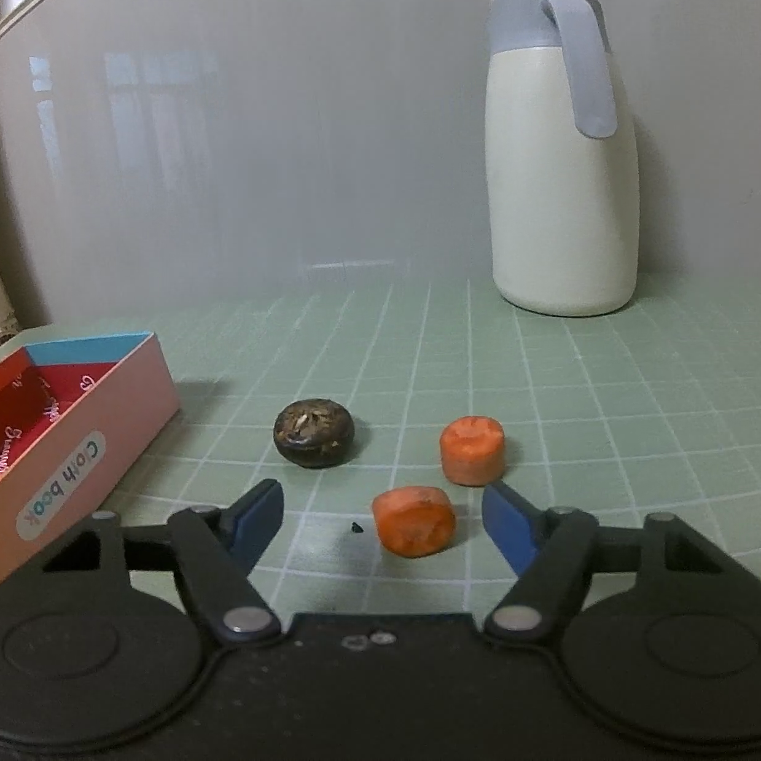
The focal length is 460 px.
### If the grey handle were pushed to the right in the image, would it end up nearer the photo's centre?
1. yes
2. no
2.

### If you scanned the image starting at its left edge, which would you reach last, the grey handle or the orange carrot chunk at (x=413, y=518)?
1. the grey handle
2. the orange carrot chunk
1.

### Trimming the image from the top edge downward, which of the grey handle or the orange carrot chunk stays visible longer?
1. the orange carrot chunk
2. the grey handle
1.

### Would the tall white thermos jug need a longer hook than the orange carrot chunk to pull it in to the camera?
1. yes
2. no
1.

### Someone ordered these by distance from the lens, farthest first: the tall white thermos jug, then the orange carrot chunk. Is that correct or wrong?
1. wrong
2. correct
2.

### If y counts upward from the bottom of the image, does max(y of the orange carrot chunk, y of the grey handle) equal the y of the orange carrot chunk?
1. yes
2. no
2.

